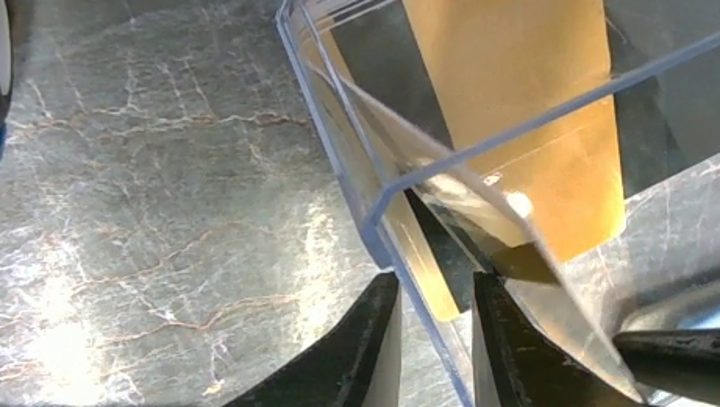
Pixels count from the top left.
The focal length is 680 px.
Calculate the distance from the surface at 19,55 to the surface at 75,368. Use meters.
Roughly 0.083 m.
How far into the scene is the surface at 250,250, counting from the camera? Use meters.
The depth is 0.163 m.
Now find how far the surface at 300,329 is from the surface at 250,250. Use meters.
It comes to 0.034 m.
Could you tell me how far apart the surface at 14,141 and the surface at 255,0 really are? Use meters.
Around 0.050 m, point to point.
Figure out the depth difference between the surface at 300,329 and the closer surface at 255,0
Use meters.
0.061 m more distance.
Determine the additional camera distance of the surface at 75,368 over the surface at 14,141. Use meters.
Roughly 0.041 m.
